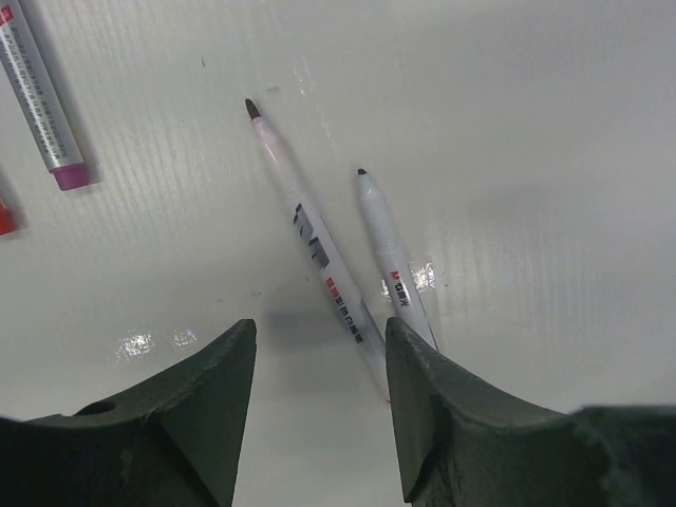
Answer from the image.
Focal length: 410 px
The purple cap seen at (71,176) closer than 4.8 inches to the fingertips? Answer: Yes.
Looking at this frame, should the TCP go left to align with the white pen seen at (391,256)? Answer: No.
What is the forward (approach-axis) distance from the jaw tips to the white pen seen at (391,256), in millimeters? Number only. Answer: 21
